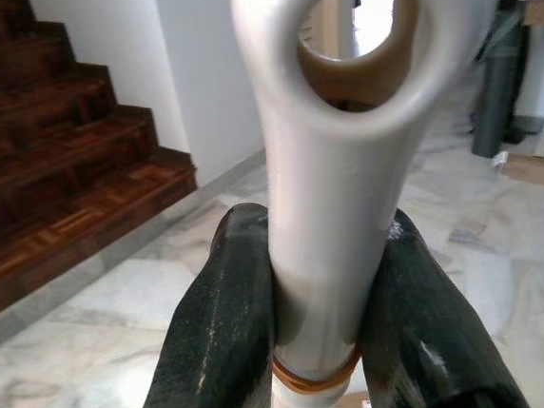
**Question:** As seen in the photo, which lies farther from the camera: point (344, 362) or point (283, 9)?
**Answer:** point (344, 362)

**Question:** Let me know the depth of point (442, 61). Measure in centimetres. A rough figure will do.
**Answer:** 6

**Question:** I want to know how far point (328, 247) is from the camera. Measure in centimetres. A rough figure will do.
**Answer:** 6

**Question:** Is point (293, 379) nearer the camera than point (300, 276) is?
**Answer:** no

